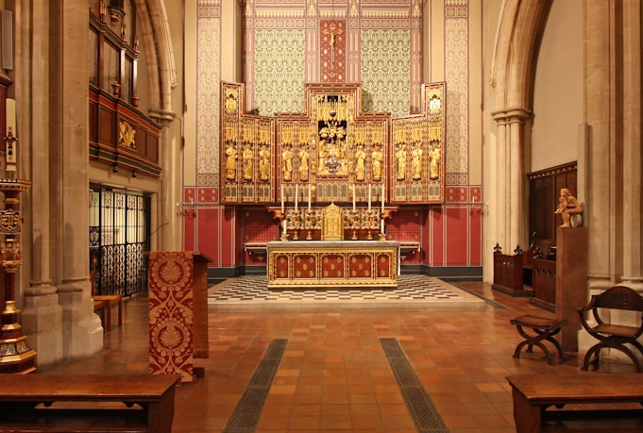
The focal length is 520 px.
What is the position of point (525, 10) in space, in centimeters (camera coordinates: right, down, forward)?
(454, -458, 1129)

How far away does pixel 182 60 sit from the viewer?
13.6 meters

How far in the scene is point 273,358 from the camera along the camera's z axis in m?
6.07

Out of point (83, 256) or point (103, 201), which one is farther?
point (103, 201)

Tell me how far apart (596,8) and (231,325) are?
254 inches

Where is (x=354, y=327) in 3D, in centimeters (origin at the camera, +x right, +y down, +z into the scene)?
(49, 161, 772)

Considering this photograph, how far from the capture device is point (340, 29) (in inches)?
560

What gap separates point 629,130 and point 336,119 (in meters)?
8.36

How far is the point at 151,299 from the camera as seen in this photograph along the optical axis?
16.6ft

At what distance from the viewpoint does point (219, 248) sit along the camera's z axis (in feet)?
45.4

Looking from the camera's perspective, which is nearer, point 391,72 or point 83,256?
point 83,256

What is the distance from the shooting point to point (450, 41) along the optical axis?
13.4 m

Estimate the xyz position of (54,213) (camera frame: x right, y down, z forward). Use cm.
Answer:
(-305, -4, 606)

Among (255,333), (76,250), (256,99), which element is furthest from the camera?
(256,99)

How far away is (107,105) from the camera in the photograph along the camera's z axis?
28.3 ft

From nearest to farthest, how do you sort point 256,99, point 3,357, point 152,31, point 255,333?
point 3,357 < point 255,333 < point 152,31 < point 256,99

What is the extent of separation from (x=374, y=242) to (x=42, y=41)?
23.1 feet

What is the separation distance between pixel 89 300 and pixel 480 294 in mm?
7713

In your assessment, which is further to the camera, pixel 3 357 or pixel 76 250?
pixel 76 250

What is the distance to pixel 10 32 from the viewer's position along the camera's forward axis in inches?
219

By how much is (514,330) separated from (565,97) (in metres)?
5.45

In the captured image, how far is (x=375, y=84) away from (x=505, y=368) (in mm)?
10192

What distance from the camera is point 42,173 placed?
5845mm
